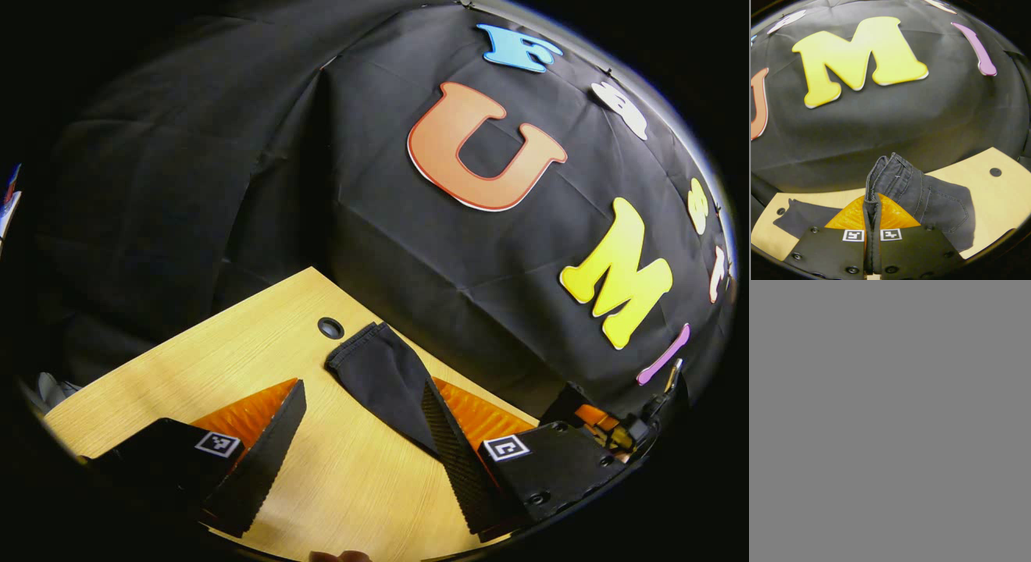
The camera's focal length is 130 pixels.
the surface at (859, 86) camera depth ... 0.30 m
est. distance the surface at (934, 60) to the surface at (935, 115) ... 0.20 m
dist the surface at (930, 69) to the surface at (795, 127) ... 0.46 m
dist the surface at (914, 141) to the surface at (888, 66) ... 0.27 m
